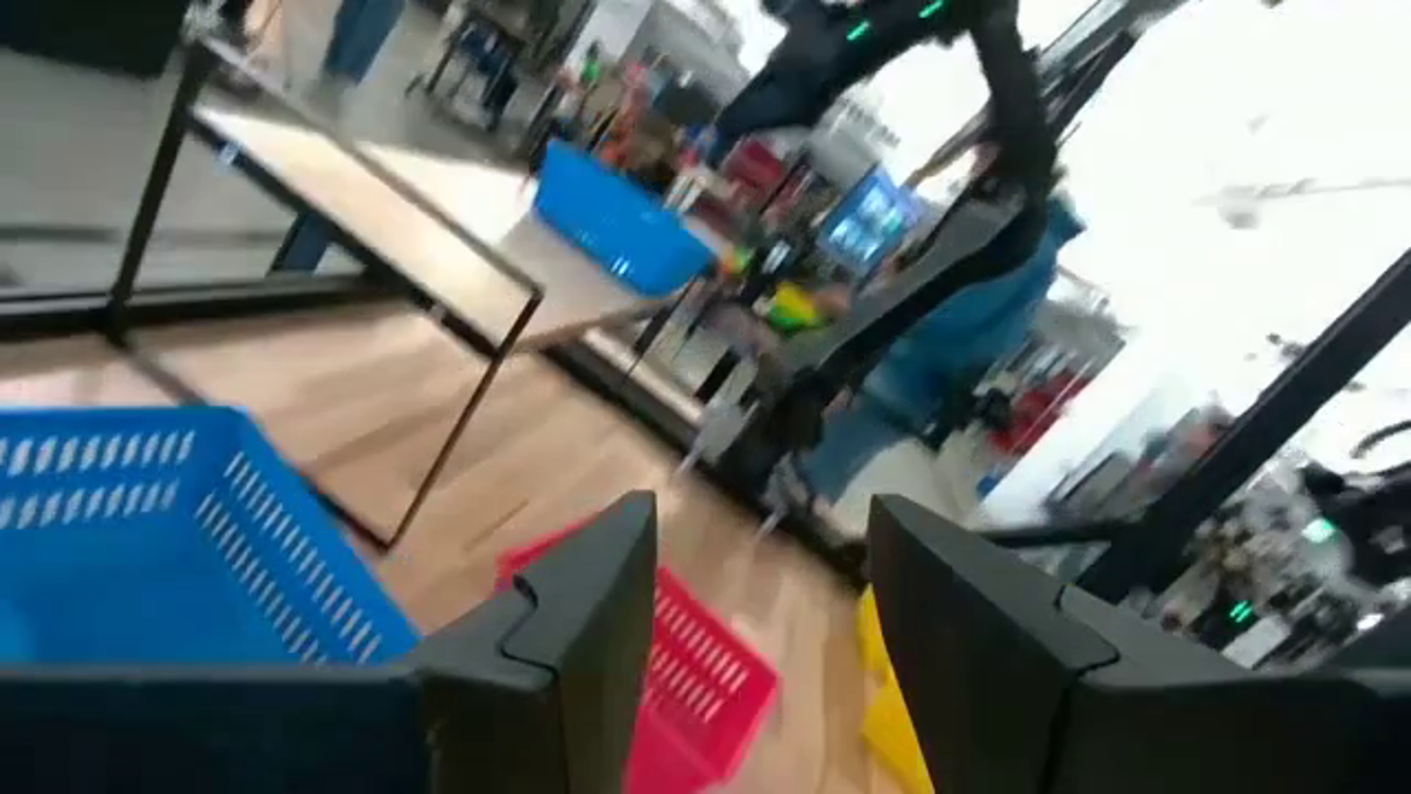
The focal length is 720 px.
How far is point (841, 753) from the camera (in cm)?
49.9
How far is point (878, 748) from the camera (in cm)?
52.7
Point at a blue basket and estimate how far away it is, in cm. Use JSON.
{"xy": [600, 210], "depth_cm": 60.1}
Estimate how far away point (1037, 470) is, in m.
3.733
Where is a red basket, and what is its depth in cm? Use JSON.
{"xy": [713, 684], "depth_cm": 42.6}
